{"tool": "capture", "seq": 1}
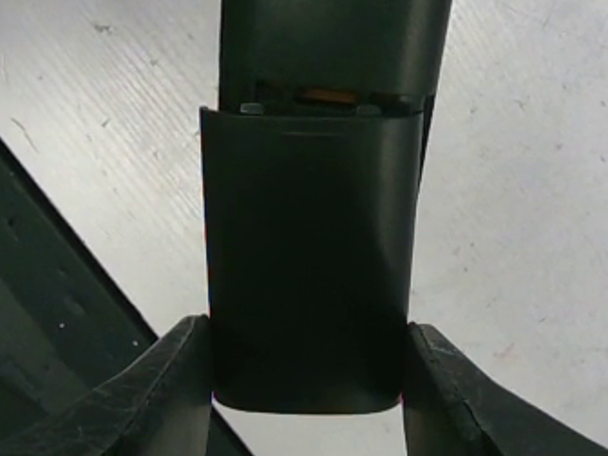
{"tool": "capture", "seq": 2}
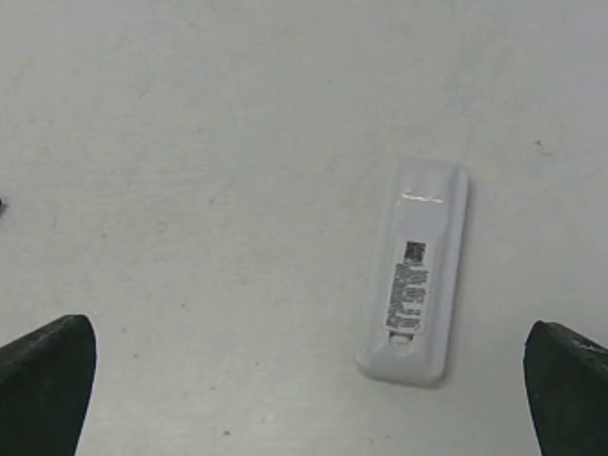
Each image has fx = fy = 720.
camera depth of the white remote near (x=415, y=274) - 0.387 m
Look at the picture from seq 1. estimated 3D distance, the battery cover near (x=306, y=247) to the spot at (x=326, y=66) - 0.032 m
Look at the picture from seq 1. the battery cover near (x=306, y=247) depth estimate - 0.129 m
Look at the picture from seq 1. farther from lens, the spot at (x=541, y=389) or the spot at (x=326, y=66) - the spot at (x=541, y=389)
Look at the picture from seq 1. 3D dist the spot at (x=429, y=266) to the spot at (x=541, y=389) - 0.080 m
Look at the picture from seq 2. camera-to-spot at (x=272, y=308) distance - 0.411 m
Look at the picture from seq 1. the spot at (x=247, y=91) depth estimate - 0.124 m
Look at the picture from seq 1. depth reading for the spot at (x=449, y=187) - 0.308 m
